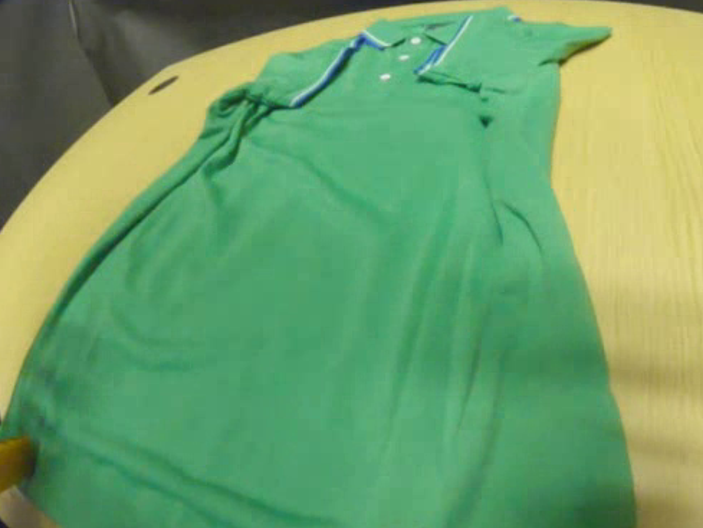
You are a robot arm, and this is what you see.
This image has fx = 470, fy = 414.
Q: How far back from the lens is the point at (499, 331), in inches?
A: 6.6 inches
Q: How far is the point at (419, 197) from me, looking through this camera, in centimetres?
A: 23.8 centimetres
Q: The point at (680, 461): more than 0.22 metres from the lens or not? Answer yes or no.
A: no
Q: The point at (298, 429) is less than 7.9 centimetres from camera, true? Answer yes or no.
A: no
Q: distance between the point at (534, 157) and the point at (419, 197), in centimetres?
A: 6.9 centimetres
